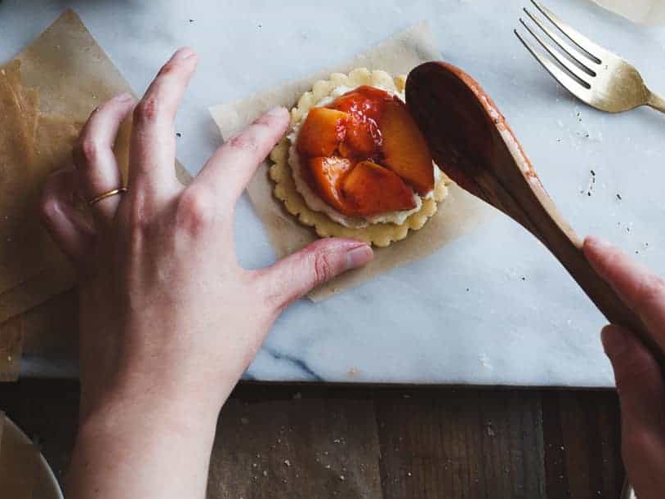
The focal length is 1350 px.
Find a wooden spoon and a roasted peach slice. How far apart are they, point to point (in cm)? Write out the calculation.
Wooden spoon: pixel (503, 175), depth ~ 57.4 cm
Roasted peach slice: pixel (405, 147), depth ~ 61.2 cm
Gap in the image plane ~ 4.2 cm
Depth gap = 61.2 - 57.4 = 3.8 cm
Total distance = sqrt(gap in the image plane**2 + depth gap**2) = sqrt(4.2**2 + 3.8**2) = 5.7 cm
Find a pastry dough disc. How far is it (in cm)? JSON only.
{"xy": [319, 217], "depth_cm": 62.7}
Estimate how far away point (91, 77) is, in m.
0.63
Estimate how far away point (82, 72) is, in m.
0.63
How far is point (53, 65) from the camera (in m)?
0.63
